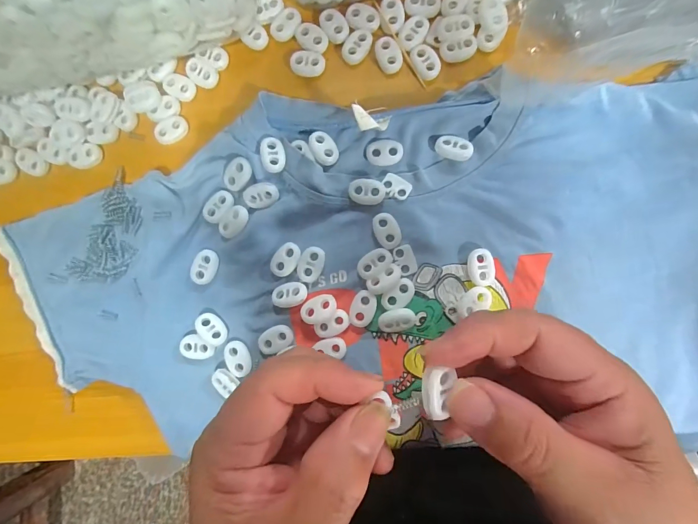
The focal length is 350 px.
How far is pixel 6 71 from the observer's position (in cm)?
20.6

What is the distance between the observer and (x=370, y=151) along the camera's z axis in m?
0.219

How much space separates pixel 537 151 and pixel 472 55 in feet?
0.238

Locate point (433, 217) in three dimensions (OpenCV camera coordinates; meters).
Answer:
(0.051, -0.027, 0.216)

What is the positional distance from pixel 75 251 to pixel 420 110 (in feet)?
0.781

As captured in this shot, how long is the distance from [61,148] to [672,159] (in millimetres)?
369

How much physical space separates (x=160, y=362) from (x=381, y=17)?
25.7 cm

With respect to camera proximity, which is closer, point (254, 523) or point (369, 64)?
point (254, 523)

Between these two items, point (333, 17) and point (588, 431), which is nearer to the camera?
point (588, 431)

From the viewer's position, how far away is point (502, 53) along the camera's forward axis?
0.221m

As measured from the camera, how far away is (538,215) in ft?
0.695

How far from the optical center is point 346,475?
11.9cm

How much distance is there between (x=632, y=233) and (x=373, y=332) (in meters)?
0.161

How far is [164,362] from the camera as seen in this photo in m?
0.226

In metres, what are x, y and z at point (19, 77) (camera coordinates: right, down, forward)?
(-0.199, -0.111, 0.214)

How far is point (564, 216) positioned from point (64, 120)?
0.317 metres

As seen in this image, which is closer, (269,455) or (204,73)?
(269,455)

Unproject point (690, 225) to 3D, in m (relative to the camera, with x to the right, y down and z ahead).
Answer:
(0.190, -0.020, 0.197)

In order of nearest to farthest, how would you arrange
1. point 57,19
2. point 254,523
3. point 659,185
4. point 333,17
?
point 254,523 → point 57,19 → point 659,185 → point 333,17

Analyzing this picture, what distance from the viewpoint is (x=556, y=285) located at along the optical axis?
0.693ft

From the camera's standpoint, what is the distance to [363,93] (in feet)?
0.750

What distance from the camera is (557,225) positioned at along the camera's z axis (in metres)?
0.211

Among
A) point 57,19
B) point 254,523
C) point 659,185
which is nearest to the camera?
point 254,523
